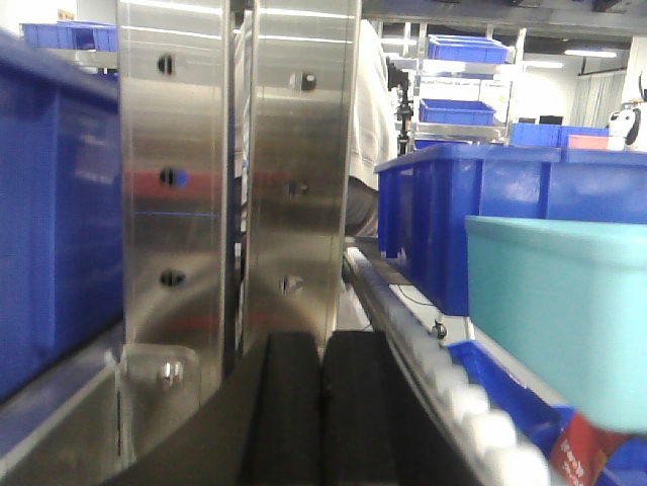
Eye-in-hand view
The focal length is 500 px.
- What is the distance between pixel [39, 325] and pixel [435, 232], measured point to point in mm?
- It comes to 378mm.
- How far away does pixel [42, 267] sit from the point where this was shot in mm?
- About 273mm.
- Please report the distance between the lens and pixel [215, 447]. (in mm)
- 76mm, roughly.
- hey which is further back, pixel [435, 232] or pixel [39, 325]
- Pixel [435, 232] is farther.
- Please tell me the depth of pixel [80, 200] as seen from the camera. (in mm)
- Its depth is about 278mm.
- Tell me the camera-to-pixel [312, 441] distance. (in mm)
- Close to 80mm.
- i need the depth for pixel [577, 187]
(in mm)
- It's 499mm away.
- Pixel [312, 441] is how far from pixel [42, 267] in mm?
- About 243mm apart.
